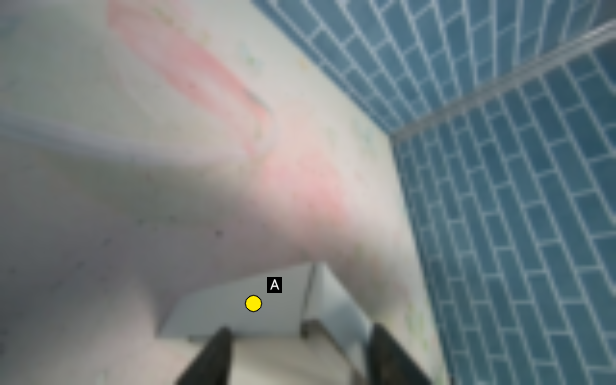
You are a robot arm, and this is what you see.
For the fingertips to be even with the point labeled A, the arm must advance 9 mm.
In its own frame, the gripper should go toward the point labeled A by 20 mm to the left and 9 mm up.
